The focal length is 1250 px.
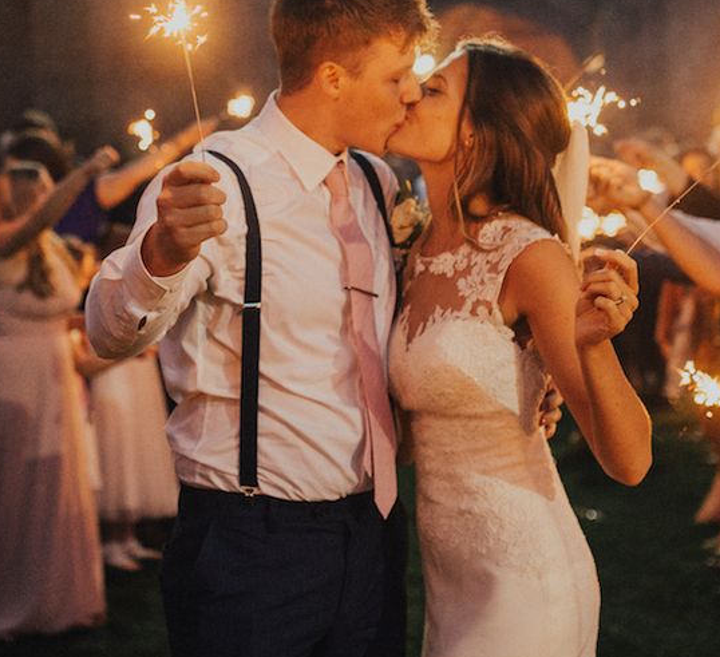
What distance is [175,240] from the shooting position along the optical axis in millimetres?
2019

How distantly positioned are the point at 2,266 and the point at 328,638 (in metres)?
3.44

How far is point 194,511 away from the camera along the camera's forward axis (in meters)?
2.45

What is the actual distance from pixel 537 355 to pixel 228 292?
0.66 m

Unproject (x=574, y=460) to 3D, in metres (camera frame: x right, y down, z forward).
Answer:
(1.47, 0.91, 8.54)

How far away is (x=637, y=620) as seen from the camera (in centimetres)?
536

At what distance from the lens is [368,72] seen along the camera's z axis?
2532 mm

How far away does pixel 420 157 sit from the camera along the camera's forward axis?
2.67 meters

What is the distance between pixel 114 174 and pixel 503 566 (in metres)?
4.68

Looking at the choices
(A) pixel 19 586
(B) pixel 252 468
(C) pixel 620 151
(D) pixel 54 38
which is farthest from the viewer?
(D) pixel 54 38

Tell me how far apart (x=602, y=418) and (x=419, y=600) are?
3.60m

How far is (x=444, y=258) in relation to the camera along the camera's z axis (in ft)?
8.68

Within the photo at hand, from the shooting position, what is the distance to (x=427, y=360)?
2.52 metres

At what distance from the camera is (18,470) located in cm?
551

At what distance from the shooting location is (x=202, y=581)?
2380mm

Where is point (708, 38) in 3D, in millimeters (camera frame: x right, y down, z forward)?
(5566, -4639, 19747)

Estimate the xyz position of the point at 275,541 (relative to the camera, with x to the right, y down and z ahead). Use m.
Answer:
(-0.16, 0.41, 2.40)

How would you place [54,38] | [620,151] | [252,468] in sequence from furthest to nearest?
[54,38] > [620,151] > [252,468]

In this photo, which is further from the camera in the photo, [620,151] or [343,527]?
[620,151]

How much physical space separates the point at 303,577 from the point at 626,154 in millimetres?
2423

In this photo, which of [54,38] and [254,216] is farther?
[54,38]

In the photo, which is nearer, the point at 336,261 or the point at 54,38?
the point at 336,261

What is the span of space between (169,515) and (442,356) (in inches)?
172
